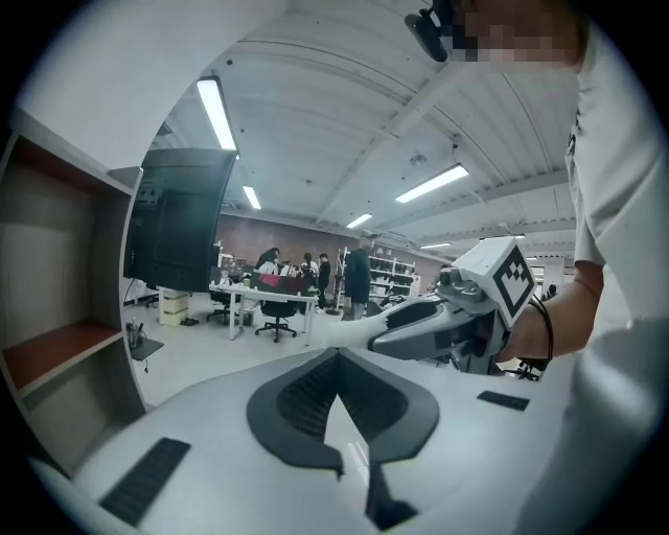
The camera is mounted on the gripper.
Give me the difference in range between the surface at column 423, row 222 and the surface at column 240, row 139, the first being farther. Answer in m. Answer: 2.20 m
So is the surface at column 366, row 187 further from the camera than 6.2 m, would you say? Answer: no
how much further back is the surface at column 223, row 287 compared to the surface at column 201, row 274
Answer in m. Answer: 1.29 m
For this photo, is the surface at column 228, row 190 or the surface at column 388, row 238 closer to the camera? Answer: the surface at column 228, row 190
